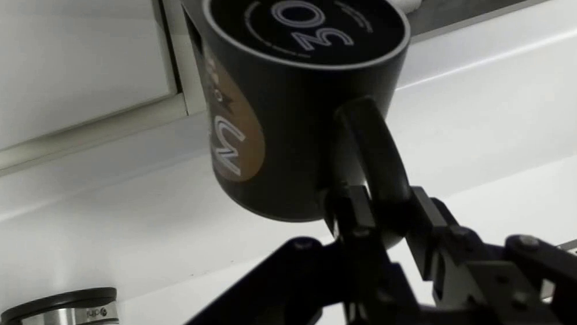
Compared with the spot at pixel (176, 53), is the spot at pixel (479, 153) farther from the camera? True or false?
true
The spot at pixel (437, 69) is how far from the camera (centimetres)? Roughly is fine.
31 centimeters
Say the depth of the spot at pixel (40, 17). Give it in centimetres. Roughly is fine.
38 centimeters
Give the 3D distance separating the spot at pixel (176, 53) and the spot at pixel (507, 284). Give it in centimetres. Roughly is fine.
35 centimeters
How far back from the lens is the spot at pixel (507, 284) (centimetres)? Roughly is fine.
9 centimeters
Figure out whether the spot at pixel (146, 292) or the spot at pixel (562, 7) is nearer the camera.
the spot at pixel (562, 7)
